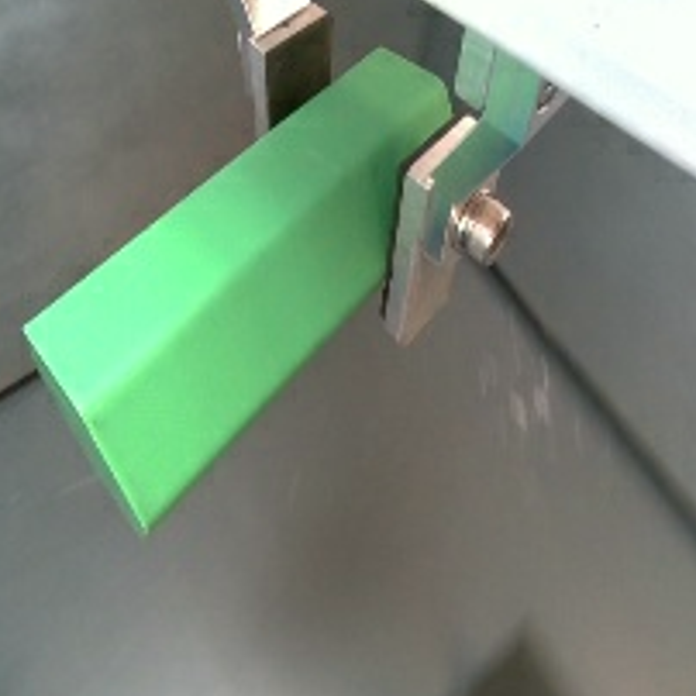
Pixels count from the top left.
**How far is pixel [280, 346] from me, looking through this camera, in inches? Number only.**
4.7

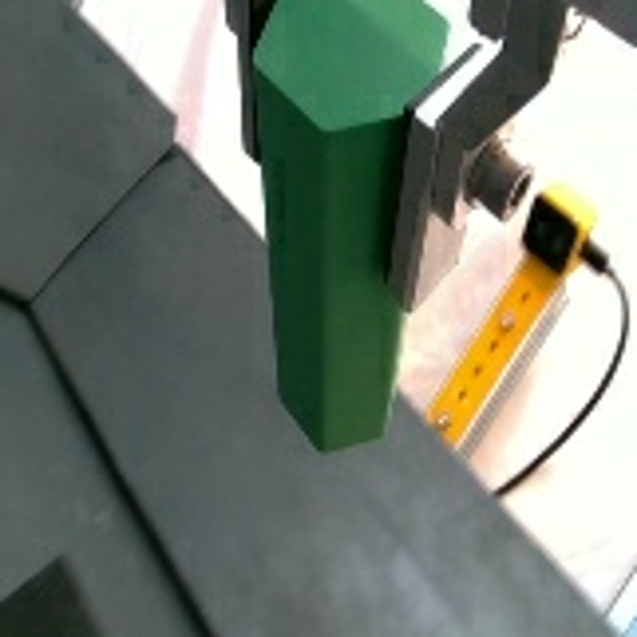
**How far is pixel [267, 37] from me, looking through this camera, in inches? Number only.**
4.9

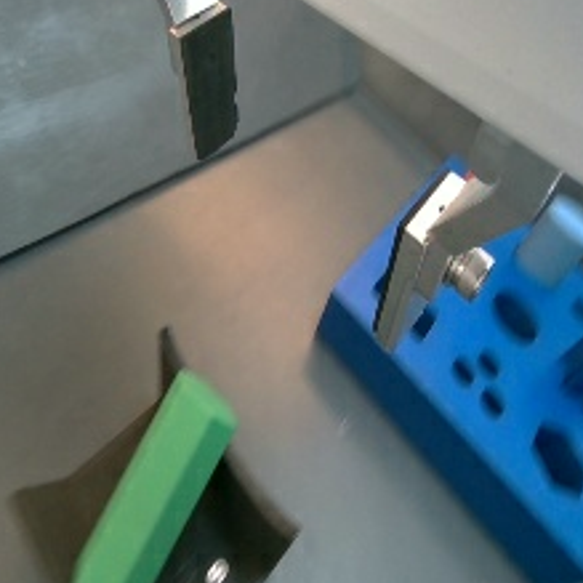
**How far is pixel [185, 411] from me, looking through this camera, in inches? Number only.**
8.4

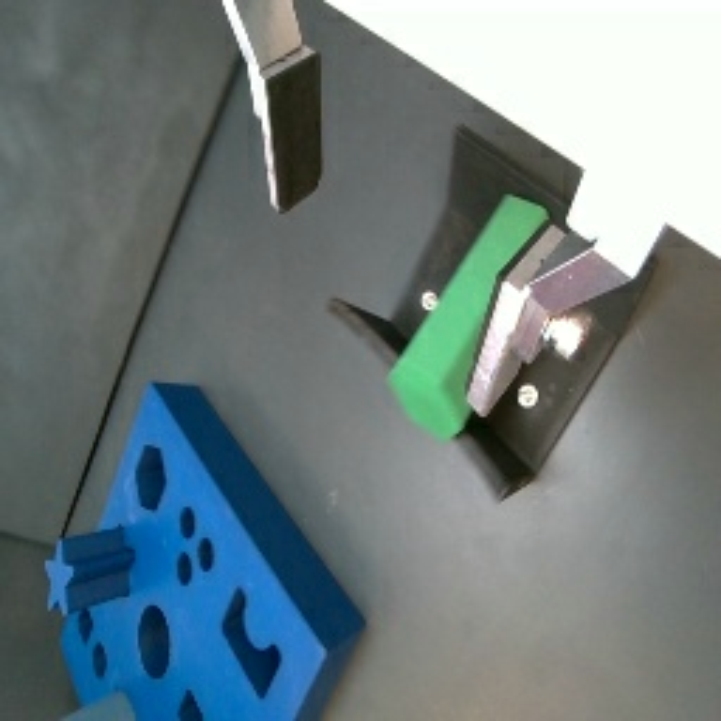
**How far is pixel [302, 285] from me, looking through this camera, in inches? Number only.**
14.1

